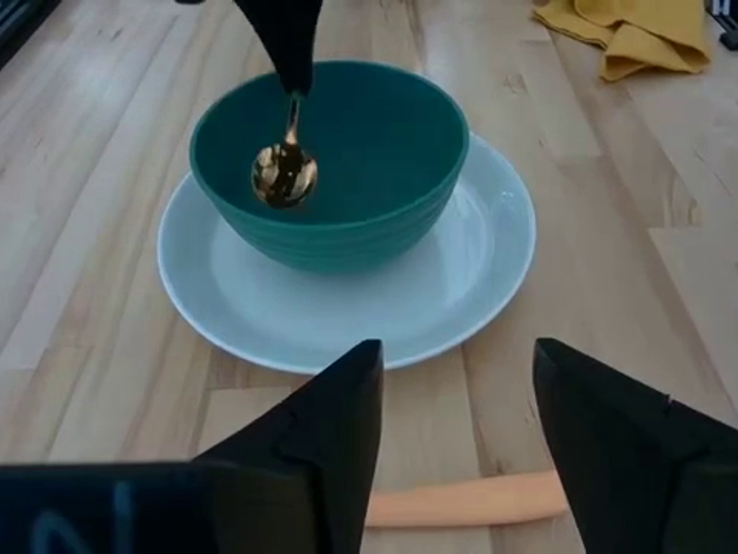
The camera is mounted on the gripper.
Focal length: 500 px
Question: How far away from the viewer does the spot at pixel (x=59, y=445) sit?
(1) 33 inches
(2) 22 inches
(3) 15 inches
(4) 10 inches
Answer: 4

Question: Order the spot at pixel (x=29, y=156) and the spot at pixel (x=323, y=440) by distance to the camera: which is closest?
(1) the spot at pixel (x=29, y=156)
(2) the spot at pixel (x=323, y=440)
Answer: 2

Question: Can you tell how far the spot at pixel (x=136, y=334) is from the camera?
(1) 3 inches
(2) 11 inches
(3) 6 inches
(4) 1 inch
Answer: 2

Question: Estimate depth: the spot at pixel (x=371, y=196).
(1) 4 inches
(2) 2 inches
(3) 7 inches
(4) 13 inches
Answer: 4

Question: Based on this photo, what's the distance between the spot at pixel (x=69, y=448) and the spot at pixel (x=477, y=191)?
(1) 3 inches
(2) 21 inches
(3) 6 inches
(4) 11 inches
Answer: 4

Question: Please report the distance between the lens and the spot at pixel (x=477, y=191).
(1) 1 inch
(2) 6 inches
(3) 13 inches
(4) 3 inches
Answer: 3

